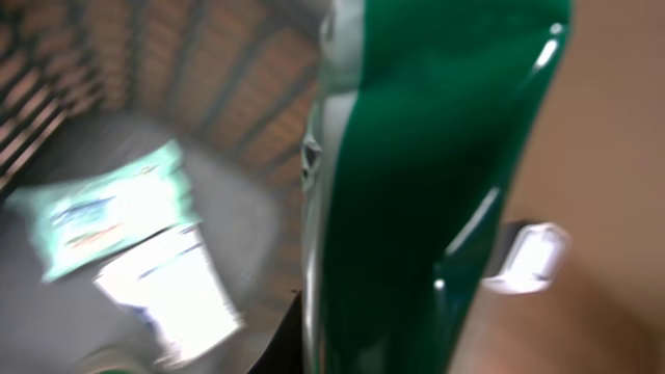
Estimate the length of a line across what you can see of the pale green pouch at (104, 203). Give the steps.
Real size ≈ 6.8 cm
Endpoints: (94, 177), (123, 248)
Size in the image = √((123 - 94)² + (248 - 177)²) = 77 px
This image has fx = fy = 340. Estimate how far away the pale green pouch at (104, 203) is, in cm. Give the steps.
Distance from the camera = focal length · real size / size in the image = 340 · 6.8 / 77 = 30.0 cm
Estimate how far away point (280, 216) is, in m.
0.382
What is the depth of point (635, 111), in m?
0.404
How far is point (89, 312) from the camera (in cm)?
29.2
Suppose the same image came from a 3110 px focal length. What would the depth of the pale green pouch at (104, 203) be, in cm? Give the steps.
Distance from the camera = focal length · real size / size in the image = 3110 · 6.8 / 77 = 274.6 cm
